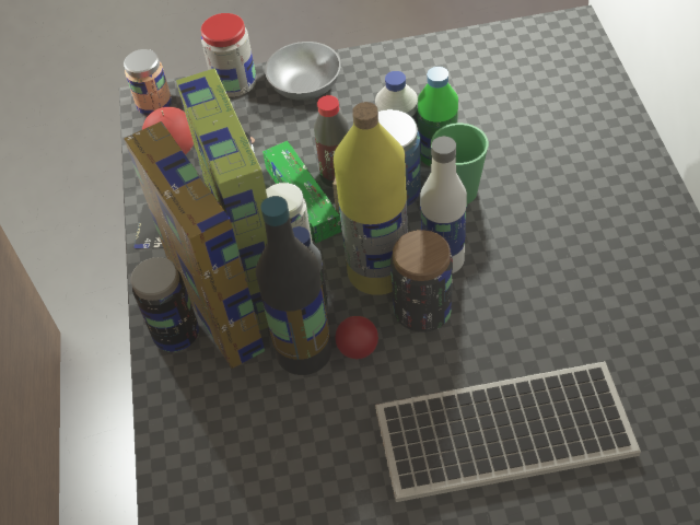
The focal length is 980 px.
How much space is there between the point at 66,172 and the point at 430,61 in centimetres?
121.6

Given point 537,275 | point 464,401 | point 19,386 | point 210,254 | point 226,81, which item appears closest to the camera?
point 210,254

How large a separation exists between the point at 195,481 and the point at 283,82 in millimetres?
714

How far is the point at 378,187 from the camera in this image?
3.914 feet

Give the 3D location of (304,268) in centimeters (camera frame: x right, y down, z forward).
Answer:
(-5.3, 0.7, 114.8)

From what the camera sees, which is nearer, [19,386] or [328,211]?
[328,211]

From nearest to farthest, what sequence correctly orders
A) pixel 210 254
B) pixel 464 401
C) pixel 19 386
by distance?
1. pixel 210 254
2. pixel 464 401
3. pixel 19 386

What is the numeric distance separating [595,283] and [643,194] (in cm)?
18.3

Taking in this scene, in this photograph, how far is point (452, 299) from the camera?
135.7 cm

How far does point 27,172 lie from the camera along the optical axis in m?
2.513

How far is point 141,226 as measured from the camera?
147.6 cm

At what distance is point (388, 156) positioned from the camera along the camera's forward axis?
1181 millimetres

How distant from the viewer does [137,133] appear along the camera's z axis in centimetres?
119.6

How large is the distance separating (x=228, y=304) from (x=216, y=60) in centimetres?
52.1

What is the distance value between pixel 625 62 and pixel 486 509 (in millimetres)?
804

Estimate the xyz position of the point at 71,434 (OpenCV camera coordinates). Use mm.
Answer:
(-581, 360, 2042)

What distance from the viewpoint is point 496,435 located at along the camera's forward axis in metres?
1.209

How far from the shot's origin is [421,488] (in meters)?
1.178

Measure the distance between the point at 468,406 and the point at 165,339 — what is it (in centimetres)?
40.8

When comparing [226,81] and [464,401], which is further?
[226,81]

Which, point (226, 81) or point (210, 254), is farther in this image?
point (226, 81)

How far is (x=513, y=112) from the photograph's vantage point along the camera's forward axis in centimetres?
156.6

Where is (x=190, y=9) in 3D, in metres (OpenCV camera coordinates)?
(-0.465, -0.741, 2.867)
